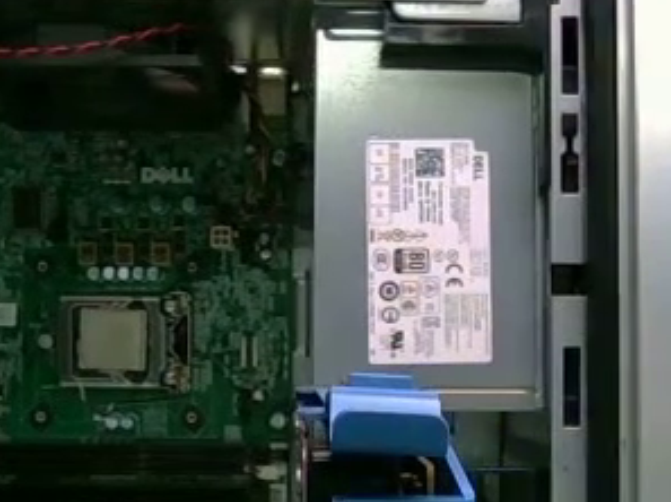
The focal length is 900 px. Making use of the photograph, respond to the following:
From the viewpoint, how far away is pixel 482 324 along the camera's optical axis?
30.8cm

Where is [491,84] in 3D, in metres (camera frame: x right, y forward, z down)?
(0.054, 0.319, -0.057)

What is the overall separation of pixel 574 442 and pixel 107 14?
0.701 feet

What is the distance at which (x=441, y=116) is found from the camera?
317mm

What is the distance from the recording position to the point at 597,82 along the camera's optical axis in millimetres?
306

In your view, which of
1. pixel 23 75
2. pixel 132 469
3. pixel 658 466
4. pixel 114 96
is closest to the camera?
pixel 23 75

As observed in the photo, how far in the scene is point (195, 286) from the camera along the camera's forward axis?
1.460 feet

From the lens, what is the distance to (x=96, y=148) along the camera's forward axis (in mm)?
451

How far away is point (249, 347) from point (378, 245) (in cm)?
15.3

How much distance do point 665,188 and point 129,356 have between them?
29.1cm

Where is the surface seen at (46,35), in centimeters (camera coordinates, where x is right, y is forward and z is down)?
(-9.9, 31.2, -7.4)

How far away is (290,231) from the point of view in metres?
0.452

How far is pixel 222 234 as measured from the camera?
0.439 m

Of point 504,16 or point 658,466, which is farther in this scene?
point 658,466

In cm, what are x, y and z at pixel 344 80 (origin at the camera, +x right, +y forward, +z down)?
(0.3, 31.7, -5.8)

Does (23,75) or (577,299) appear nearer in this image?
(577,299)

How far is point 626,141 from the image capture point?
1.588 feet

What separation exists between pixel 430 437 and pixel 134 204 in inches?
13.62

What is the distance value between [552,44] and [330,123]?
0.260 feet

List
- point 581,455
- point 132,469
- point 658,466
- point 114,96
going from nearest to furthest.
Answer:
point 581,455 < point 114,96 < point 132,469 < point 658,466

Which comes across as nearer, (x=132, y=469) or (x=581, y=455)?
(x=581, y=455)

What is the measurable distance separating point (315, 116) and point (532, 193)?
0.080 meters

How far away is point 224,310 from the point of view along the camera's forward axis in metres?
0.444
